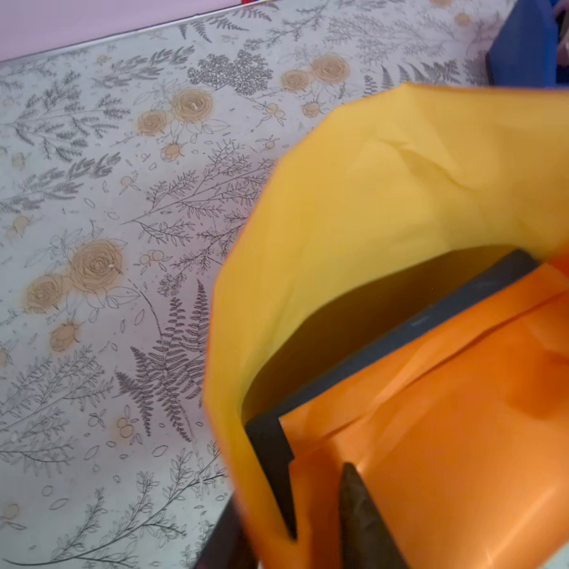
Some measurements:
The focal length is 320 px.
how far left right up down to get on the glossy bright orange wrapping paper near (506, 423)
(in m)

right by 0.063 m and up by 0.010 m

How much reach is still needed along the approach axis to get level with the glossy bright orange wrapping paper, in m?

0.009 m

